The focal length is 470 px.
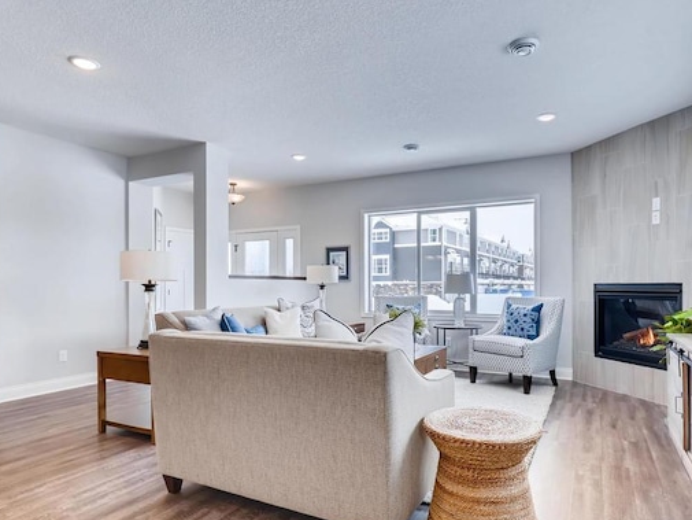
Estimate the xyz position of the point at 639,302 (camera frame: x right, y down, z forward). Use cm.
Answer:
(280, 41, 434)

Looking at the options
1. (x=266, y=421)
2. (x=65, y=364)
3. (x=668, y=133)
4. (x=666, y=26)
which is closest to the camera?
(x=266, y=421)

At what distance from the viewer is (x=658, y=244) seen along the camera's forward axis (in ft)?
13.4

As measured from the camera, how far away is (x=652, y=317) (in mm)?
4221

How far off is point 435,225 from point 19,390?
4.80 meters

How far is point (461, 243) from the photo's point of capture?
592cm

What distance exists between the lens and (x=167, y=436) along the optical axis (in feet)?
7.45

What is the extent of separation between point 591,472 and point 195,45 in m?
3.34

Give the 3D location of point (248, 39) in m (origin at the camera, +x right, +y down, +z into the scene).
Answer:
(-0.55, -1.26, 2.78)

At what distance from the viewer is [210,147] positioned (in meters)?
4.86

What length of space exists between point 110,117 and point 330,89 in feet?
6.45

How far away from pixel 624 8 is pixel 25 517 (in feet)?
12.4

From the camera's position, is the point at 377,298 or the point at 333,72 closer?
the point at 333,72

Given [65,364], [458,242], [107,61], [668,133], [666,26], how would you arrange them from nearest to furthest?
[666,26] → [107,61] → [668,133] → [65,364] → [458,242]

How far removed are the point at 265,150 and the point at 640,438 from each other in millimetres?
4231

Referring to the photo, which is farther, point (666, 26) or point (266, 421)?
point (666, 26)

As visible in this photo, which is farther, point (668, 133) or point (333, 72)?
point (668, 133)

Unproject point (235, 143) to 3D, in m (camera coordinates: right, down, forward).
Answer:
(-1.11, -1.16, 4.83)

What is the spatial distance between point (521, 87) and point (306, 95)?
1577mm

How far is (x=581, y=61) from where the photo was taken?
2.99 metres

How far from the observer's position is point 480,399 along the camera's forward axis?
4.06 meters

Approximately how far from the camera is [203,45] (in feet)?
9.39

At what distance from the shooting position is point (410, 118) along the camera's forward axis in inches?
161
